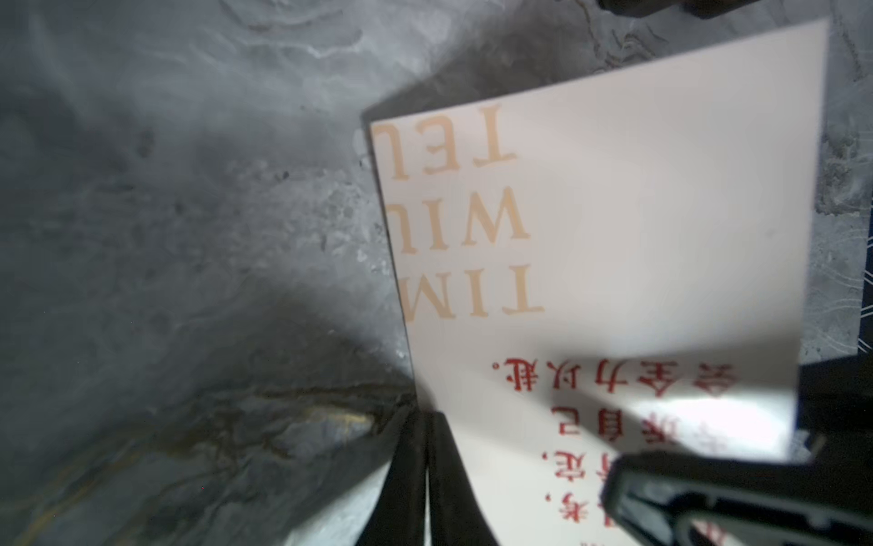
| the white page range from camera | 7.0 centimeters |
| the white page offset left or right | 4.9 centimeters right |
